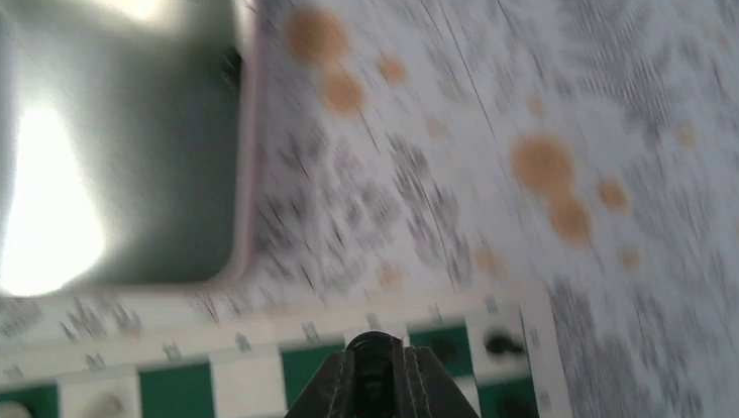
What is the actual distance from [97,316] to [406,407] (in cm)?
22.0

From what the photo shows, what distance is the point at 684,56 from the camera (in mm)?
332

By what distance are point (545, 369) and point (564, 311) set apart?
0.039 meters

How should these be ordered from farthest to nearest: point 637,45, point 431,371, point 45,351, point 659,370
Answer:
point 637,45
point 659,370
point 45,351
point 431,371

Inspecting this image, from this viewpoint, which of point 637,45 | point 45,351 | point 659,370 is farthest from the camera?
point 637,45

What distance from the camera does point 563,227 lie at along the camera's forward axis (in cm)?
28.6

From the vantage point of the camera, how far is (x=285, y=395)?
0.773 feet

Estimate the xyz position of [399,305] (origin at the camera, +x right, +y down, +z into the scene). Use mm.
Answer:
(18, 58, 257)

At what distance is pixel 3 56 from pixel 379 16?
0.727ft

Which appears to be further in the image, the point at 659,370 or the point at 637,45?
the point at 637,45

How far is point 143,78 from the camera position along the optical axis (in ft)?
0.843

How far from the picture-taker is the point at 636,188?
0.990ft

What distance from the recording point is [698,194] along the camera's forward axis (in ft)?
1.016

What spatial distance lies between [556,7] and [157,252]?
1.044 ft

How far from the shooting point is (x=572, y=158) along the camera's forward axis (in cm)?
29.8

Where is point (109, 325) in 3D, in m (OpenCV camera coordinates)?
(-0.138, 0.062, 0.229)

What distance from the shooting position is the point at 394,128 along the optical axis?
0.915ft

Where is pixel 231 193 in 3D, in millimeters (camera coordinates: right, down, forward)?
(-80, -9, 253)

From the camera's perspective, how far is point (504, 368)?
26.0 cm

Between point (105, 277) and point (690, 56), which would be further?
point (690, 56)

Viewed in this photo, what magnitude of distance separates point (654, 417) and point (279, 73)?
32.6 cm

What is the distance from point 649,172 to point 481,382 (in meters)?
0.193

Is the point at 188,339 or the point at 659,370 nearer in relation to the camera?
the point at 188,339
